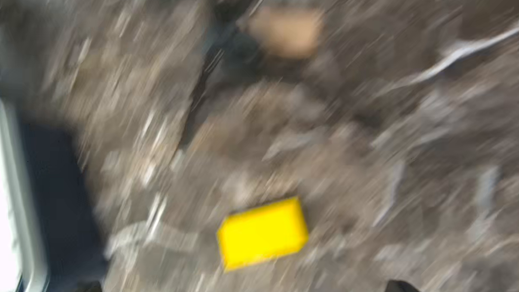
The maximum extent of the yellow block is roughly 66 mm.
